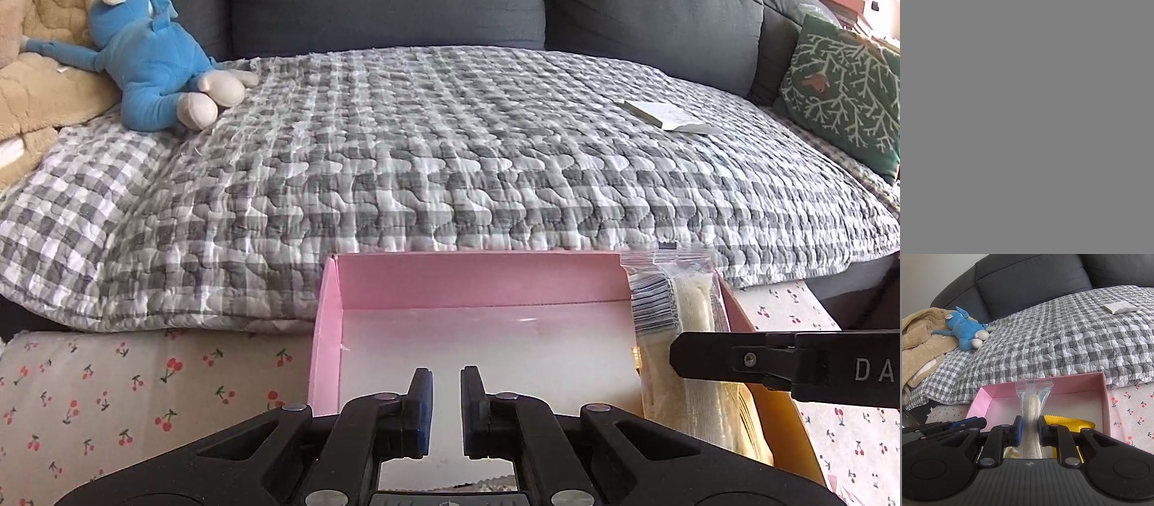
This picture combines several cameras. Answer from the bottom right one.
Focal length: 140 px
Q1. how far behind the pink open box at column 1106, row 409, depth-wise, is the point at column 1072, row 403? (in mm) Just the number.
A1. 69

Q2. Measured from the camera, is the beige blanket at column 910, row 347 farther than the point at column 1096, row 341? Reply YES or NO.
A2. YES

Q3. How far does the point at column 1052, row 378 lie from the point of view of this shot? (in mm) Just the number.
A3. 237

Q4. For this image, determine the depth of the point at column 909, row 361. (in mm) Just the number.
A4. 533

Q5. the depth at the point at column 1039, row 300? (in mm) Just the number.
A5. 606

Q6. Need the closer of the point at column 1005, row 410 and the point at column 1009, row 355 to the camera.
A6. point at column 1005, row 410

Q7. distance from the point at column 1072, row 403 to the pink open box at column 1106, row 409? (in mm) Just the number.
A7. 74

